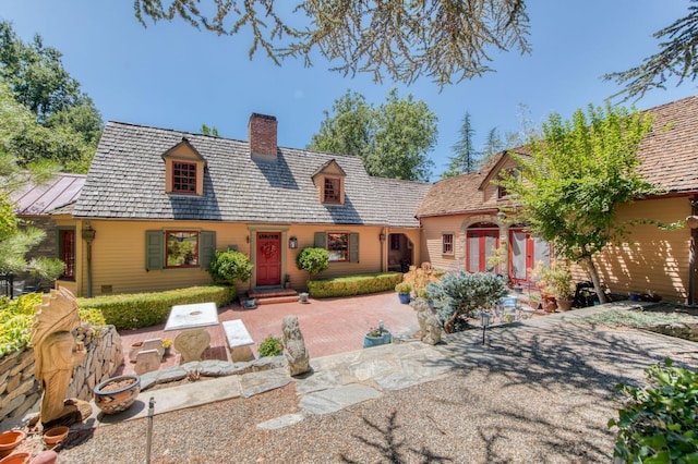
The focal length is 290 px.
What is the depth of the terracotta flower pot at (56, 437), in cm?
284.2
